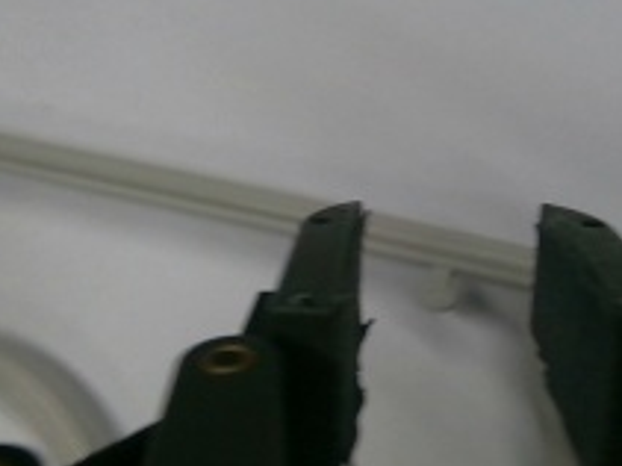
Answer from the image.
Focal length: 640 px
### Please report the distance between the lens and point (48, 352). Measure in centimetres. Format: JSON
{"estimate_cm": 17.8}

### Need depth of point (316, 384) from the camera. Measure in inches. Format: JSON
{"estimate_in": 3.1}

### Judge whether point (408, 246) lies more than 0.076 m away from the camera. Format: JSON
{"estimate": true}

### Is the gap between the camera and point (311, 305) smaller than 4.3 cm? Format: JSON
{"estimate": false}

